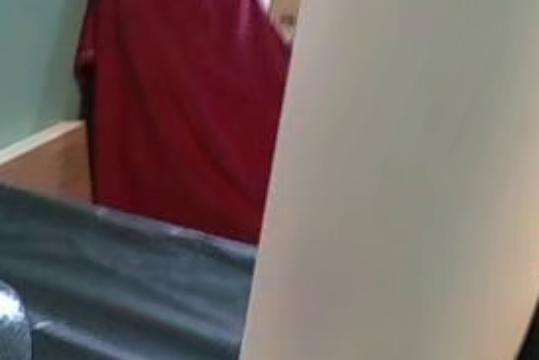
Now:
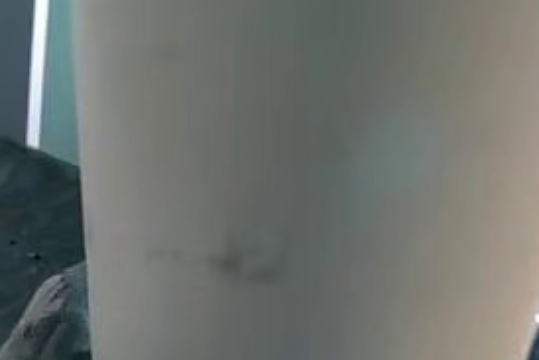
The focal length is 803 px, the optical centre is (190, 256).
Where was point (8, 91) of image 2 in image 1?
out of view
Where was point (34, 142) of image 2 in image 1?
out of view
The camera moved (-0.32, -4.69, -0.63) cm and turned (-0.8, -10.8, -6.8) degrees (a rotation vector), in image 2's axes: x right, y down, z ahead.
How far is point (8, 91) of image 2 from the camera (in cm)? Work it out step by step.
Match in image 1: out of view, so can't triangulate
Depth ≈ 92.9 cm
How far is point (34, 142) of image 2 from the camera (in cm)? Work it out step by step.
Match in image 1: out of view, so can't triangulate
Depth ≈ 98.6 cm
